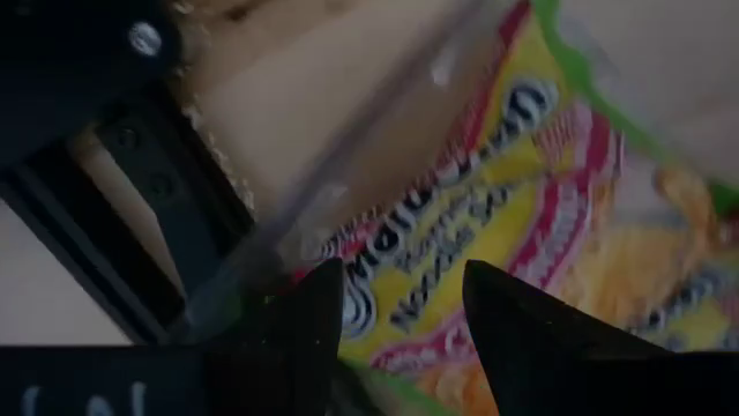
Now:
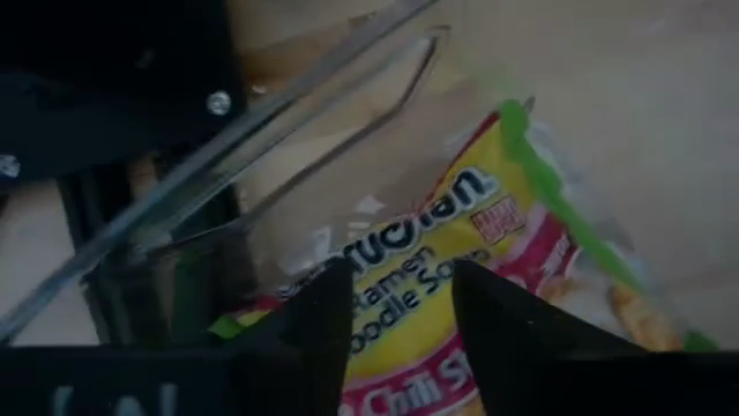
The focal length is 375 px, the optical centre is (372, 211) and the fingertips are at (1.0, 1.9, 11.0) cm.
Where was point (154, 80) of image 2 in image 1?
[51, 29]
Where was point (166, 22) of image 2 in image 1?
out of view
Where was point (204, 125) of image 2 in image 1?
[139, 72]
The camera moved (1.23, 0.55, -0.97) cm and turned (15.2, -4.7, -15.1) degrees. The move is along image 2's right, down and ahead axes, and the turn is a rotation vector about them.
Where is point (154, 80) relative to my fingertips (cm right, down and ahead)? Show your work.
In image 1: (51, 29)
Lens distortion: small, but the parallax is too slight for a reliable depth
Depth by eye ~ 15.8 cm
Right of the camera = (x - centre x) * depth / focal length = (154 - 372) * 15.8 / 375 = -9.2 cm
Down from the camera = (y - centre y) * depth / focal length = (80 - 211) * 15.8 / 375 = -5.5 cm
Offset = (right, down, depth) - fingertips = (-9.2, -5.5, 15.8) - (1.0, 1.9, 11.0) = (-10.2, -7.4, 4.8) cm
Between the fingers? no
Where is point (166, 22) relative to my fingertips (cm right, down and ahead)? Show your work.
In image 1: out of view, so can't triangulate
Depth by eye ~ 15.6 cm
Right of the camera ~ -8.7 cm
Down from the camera ~ -8.0 cm
Offset = (right, down, depth) - fingertips = (-8.7, -8.0, 15.6) - (1.0, 1.9, 11.0) = (-9.7, -9.9, 4.6) cm
Between the fingers? no
